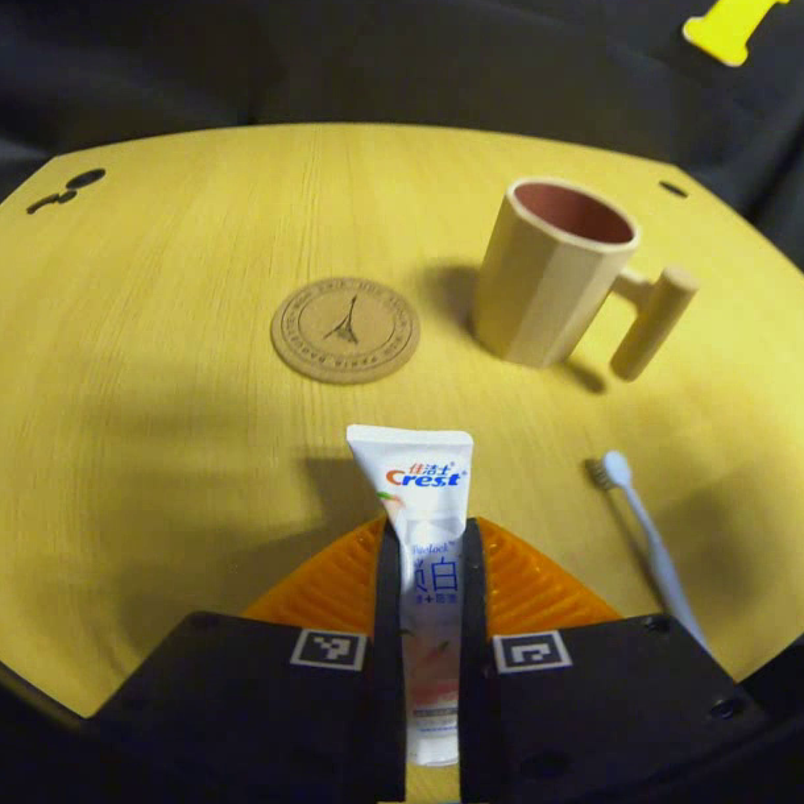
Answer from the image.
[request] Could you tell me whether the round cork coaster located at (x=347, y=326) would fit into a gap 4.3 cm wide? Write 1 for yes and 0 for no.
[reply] 0
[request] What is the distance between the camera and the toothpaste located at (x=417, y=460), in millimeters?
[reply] 127 mm
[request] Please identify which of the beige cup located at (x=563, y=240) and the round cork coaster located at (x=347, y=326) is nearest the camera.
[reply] the beige cup
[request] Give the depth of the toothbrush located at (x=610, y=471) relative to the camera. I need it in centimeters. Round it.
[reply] 21 cm
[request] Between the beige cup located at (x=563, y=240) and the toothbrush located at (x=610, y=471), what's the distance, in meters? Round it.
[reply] 0.14 m
